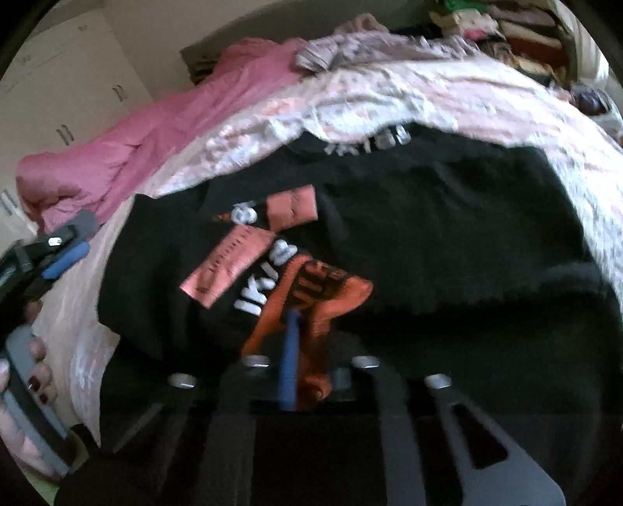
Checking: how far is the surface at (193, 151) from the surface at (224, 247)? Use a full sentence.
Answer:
As the crow flies, the surface at (193, 151) to the surface at (224, 247) is 52.3 cm.
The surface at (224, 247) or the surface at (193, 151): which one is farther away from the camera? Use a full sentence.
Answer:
Comparing the surface at (224, 247) with the surface at (193, 151), the object at greater depth is the surface at (193, 151).
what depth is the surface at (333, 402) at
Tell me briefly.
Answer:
The surface at (333, 402) is at a depth of 6.2 cm.
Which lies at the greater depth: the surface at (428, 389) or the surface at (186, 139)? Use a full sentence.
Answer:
Comparing the surface at (186, 139) and the surface at (428, 389), the more distant object is the surface at (186, 139).
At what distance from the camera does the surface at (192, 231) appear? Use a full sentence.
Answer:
In camera coordinates, the surface at (192, 231) has a depth of 19.9 cm.
